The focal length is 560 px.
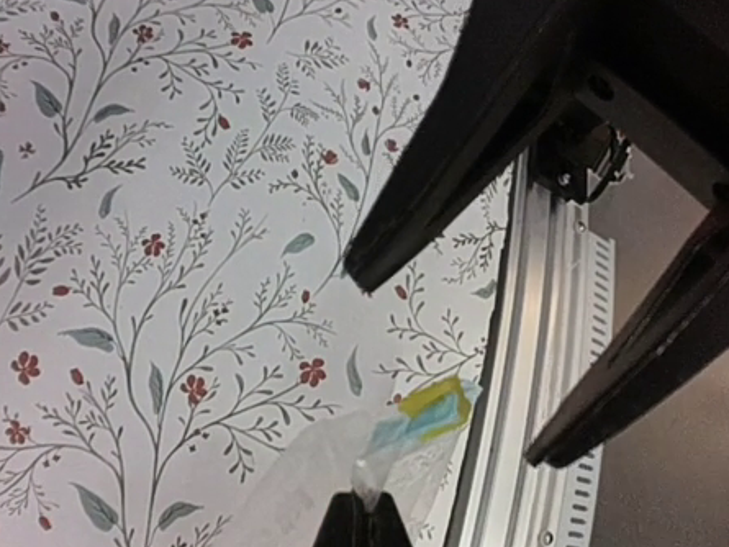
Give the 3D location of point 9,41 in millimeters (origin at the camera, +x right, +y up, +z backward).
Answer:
(-244, 154, -304)

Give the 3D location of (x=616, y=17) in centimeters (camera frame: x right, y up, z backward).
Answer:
(5.5, 5.5, -10.4)

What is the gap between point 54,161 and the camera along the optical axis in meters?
0.30

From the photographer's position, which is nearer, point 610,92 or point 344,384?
point 610,92

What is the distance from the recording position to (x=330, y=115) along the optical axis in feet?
1.33

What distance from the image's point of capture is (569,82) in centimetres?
11.8

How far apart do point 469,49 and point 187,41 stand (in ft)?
1.15

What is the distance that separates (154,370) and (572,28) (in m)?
0.28

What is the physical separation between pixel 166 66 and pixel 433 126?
331 millimetres

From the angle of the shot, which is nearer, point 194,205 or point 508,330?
point 194,205

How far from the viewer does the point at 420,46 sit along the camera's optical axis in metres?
0.48

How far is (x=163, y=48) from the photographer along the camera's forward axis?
358 mm

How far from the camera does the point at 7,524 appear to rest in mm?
232

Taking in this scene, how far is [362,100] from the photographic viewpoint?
424 mm

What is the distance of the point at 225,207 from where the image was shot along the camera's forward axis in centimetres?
34.5

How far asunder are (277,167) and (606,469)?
0.35m

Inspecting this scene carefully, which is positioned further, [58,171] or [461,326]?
[461,326]
